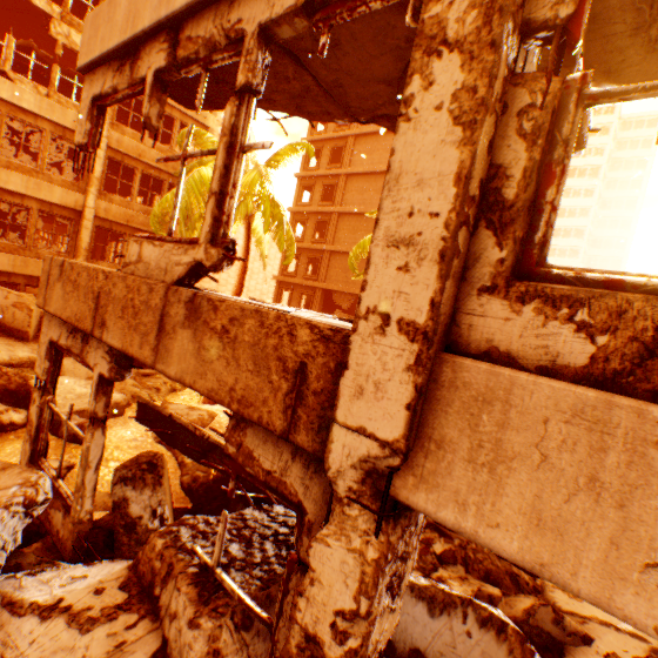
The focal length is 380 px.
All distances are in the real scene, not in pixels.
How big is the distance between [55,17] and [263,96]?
15296mm

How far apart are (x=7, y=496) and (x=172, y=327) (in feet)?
6.55

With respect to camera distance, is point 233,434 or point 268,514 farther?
point 268,514

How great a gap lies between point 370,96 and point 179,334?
3633 mm

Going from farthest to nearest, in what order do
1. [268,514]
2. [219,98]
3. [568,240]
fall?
[568,240], [219,98], [268,514]

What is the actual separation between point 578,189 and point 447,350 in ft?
238

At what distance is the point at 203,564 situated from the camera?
2.77 meters

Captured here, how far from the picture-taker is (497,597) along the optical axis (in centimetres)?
493

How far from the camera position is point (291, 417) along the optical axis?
208cm

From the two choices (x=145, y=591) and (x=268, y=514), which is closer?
(x=145, y=591)

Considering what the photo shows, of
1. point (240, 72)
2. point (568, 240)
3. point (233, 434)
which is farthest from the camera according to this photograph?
point (568, 240)

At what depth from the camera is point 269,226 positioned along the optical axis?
12.5 meters

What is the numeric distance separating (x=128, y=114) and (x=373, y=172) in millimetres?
16729

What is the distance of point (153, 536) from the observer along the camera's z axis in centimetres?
301

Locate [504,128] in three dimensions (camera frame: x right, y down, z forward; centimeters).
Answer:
(76, -87, 166)

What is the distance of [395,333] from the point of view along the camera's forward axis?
1.68 meters

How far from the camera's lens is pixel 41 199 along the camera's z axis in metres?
14.1

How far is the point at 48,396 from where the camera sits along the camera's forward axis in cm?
467

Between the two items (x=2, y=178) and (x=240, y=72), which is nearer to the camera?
(x=240, y=72)

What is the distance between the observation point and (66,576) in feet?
9.88

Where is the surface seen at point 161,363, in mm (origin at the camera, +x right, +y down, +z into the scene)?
(-1312, 270, 2875)

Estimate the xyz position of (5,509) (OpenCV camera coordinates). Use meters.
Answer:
(-2.57, 1.43, 2.87)

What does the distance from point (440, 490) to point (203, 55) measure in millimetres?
3689
